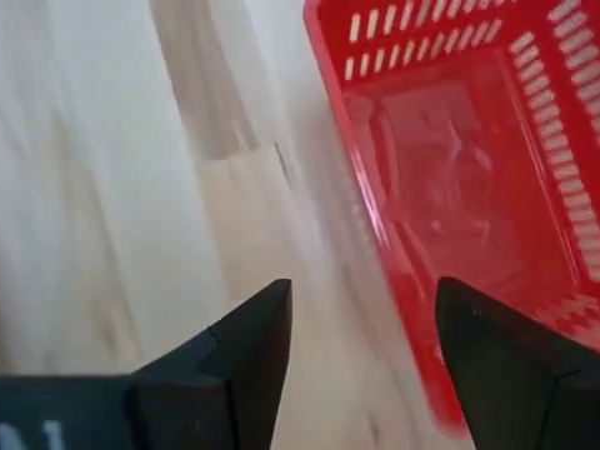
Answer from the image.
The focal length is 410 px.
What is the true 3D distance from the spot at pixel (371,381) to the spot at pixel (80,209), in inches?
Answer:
About 6.0 in
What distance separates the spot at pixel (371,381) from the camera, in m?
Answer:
About 0.181 m
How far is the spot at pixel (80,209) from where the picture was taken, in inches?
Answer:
About 7.4 in
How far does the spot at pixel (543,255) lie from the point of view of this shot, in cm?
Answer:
About 18.4 cm
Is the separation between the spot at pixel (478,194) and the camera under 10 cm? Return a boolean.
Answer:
False
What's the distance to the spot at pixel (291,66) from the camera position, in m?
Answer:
About 0.194 m
